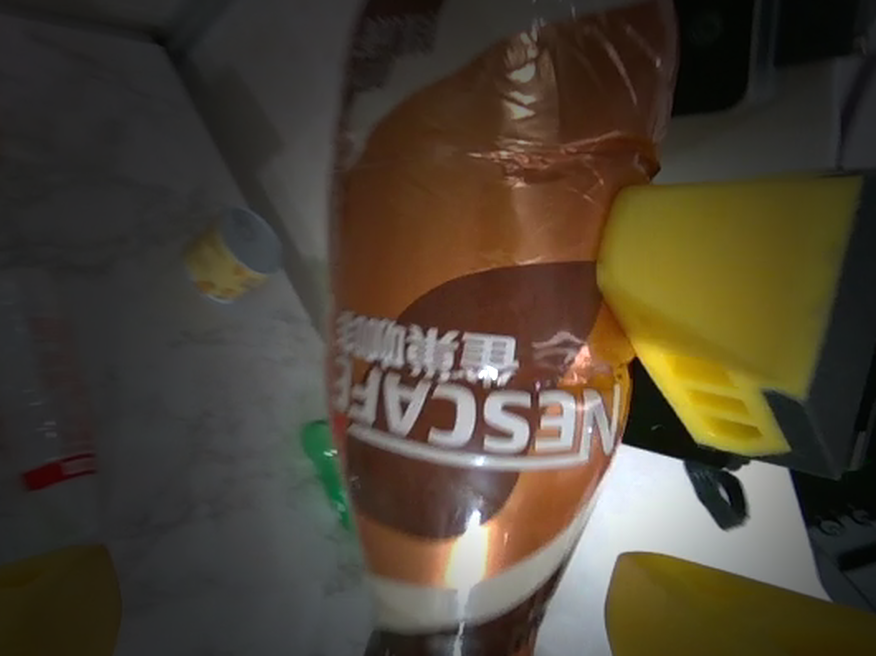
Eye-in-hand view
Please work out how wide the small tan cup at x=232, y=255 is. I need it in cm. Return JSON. {"estimate_cm": 9.2}
